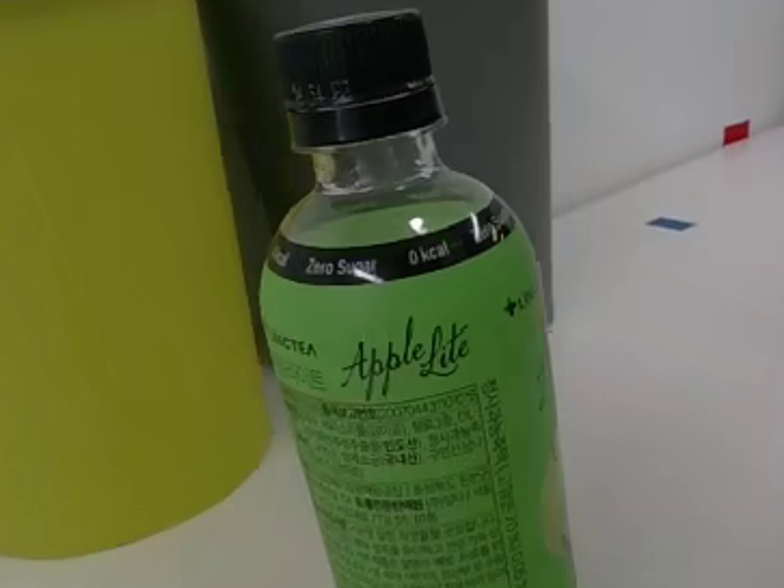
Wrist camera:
Would you mind estimating how wide the black cap is?
(A) 15 cm (B) 9 cm (C) 3 cm (D) 5 cm
=> C
